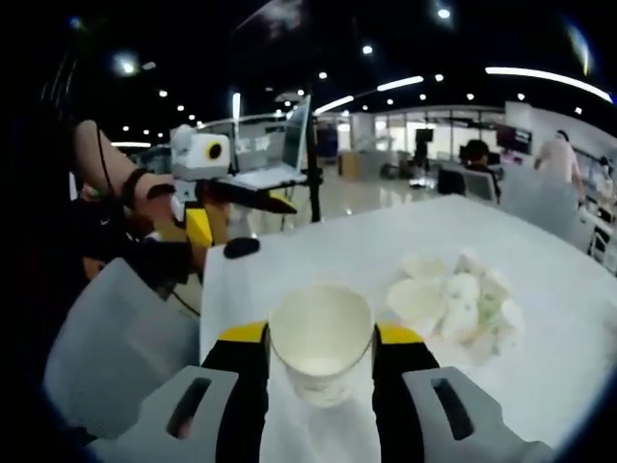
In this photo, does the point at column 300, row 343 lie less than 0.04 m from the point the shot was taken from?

Nope.

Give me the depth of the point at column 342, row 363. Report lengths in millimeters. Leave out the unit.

86

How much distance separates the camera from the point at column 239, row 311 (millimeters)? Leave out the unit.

313

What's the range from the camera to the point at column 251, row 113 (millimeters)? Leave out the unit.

5033

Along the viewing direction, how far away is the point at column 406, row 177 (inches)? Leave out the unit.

190

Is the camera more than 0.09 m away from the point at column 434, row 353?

Yep.

